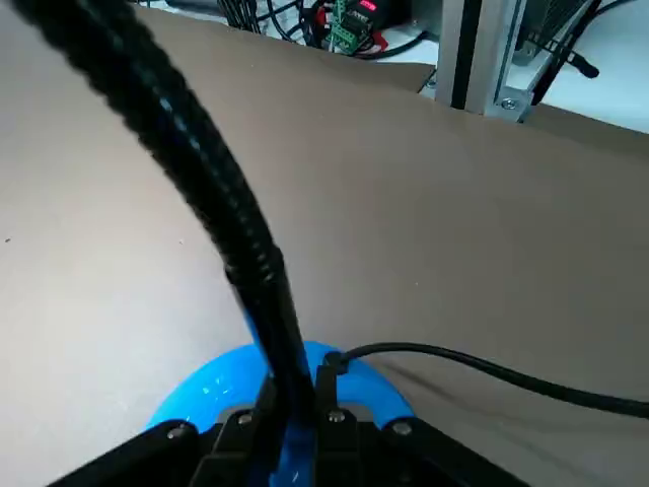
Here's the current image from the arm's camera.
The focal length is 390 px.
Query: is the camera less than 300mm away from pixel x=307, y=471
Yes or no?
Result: Yes.
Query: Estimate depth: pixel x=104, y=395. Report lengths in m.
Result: 0.209m.
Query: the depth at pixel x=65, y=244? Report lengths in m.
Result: 0.277m.
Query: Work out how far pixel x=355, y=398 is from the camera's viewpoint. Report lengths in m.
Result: 0.174m.
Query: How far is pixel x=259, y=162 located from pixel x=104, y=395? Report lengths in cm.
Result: 17.9cm.
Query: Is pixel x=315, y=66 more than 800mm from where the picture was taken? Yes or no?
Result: No.
